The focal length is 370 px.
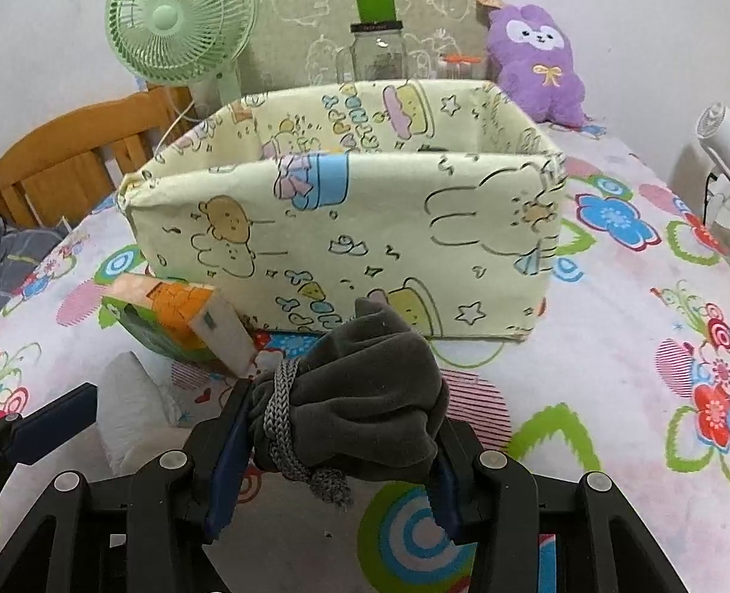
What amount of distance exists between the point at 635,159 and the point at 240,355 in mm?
479

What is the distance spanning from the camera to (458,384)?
16.7cm

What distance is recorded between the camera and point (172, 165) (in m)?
0.175

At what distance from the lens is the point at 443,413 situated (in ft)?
0.287

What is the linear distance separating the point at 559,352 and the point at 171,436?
0.588 feet

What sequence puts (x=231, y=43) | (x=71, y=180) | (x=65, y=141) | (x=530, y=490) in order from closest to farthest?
(x=530, y=490)
(x=231, y=43)
(x=65, y=141)
(x=71, y=180)

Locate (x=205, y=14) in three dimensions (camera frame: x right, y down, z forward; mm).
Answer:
(-181, -339, 317)

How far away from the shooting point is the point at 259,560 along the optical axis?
0.112m

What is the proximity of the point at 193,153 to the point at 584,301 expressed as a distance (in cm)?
24.9

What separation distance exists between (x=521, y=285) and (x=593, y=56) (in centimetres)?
61.7

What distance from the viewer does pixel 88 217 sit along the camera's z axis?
37.2 centimetres

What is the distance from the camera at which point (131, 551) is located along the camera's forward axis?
0.043m

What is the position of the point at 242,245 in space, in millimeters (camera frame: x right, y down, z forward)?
(-52, -22, 151)

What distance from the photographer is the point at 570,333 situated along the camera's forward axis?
0.589ft

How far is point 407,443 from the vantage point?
79 millimetres

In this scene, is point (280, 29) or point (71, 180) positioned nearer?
point (280, 29)

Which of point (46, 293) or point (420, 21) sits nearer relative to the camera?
point (46, 293)

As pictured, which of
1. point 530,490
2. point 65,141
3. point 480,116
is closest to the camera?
point 530,490

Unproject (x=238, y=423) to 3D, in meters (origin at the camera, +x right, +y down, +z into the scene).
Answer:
(-0.033, 0.033, 0.089)

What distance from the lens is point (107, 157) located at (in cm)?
67.3

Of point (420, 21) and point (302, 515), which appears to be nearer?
point (302, 515)

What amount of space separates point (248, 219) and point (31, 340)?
0.251m

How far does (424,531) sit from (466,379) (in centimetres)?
7.4
